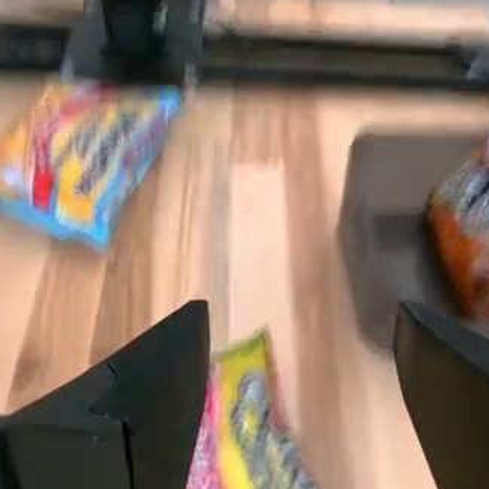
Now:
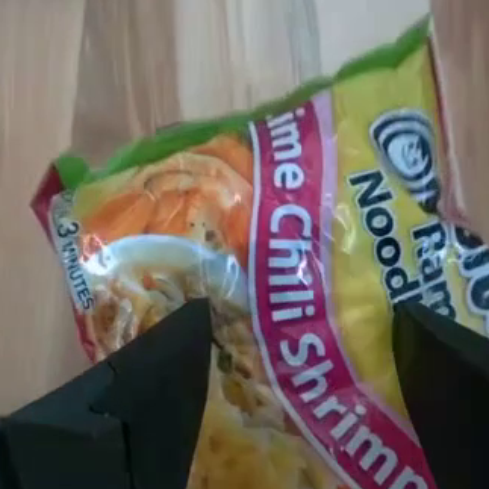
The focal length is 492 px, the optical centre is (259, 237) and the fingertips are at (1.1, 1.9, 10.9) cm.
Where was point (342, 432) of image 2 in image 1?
out of view
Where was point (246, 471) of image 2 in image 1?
out of view
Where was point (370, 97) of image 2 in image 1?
[239, 364]
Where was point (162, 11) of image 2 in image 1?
[145, 289]
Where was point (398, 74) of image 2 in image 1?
[248, 359]
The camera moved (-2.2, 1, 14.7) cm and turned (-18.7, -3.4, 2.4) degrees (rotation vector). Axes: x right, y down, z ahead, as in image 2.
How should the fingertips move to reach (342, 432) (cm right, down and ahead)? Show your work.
In image 1: out of view, so can't triangulate
Estimated depth ~ 9.5 cm
Right of the camera = (x - centre x) * depth / focal length = (342 - 259) * 9.5 / 492 = 1.6 cm
Down from the camera = (y - centre y) * depth / focal length = (432 - 237) * 9.5 / 492 = 3.8 cm
From the fingertips = (right, down, depth) - fingertips = (1.6, 3.8, 9.5) - (1.1, 1.9, 10.9) = (0.5, 1.9, -1.4) cm
Between the fingers? maybe
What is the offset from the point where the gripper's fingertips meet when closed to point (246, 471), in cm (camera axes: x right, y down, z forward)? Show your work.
In image 1: out of view, so can't triangulate
Estimated depth ~ 9.3 cm
Right of the camera = (x - centre x) * depth / focal length = (246 - 259) * 9.3 / 492 = -0.2 cm
Down from the camera = (y - centre y) * depth / focal length = (471 - 237) * 9.3 / 492 = 4.4 cm
From the fingertips = (right, down, depth) - fingertips = (-0.2, 4.4, 9.3) - (1.1, 1.9, 10.9) = (-1.3, 2.5, -1.6) cm
Between the fingers? no
